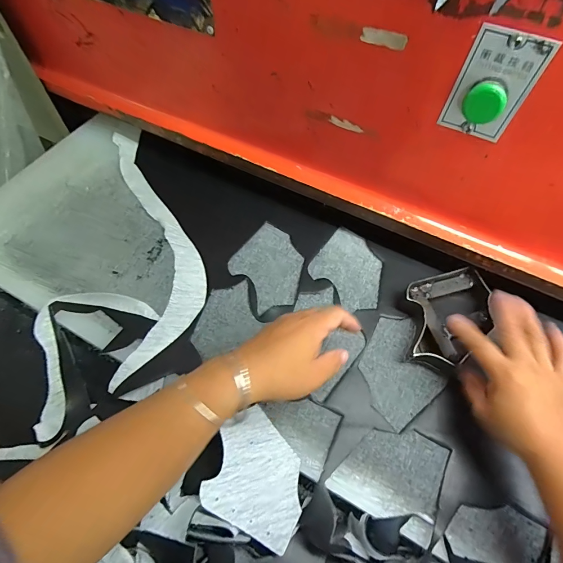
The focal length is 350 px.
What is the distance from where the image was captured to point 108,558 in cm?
33.0

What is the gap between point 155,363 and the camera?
41.3 cm

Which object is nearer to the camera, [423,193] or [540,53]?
[540,53]

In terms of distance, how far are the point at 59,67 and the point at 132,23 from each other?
0.619ft

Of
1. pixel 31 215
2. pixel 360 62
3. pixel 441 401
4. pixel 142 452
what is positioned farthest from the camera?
pixel 31 215

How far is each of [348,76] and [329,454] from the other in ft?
1.322

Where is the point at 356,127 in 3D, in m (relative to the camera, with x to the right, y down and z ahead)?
(0.087, -0.179, 0.403)

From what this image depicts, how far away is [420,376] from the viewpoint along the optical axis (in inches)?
16.56

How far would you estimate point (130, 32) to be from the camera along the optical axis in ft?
1.492

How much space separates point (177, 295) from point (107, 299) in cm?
8.5

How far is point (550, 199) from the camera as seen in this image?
36.1 cm

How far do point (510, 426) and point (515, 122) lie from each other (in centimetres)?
28.2

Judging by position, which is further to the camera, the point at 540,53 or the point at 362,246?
the point at 362,246

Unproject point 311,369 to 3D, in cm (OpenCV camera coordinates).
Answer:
(2.7, 7.9, 31.1)

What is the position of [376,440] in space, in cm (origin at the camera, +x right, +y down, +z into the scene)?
(10.6, 17.7, 38.6)

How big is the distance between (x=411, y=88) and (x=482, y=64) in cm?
6.2

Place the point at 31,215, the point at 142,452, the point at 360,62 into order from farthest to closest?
the point at 31,215
the point at 360,62
the point at 142,452

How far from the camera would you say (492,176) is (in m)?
0.375

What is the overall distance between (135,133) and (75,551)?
587 mm

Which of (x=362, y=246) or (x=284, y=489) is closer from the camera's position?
(x=284, y=489)

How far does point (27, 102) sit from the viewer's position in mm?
572

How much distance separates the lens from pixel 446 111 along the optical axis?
1.118ft

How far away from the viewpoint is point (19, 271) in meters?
0.454
